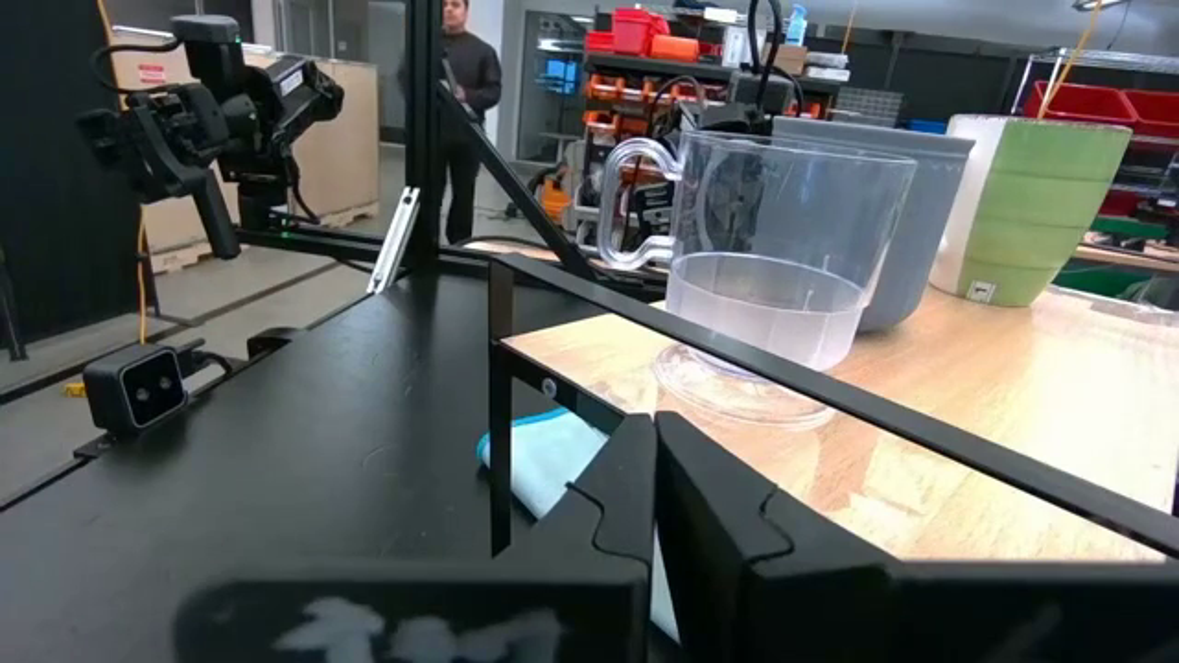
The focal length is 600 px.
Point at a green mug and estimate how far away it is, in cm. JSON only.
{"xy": [1041, 166], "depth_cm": 30.8}
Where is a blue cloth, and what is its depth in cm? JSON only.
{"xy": [559, 442], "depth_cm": 40.0}
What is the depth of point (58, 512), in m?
0.316
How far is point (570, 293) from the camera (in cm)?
19.2
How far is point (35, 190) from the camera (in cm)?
197.9
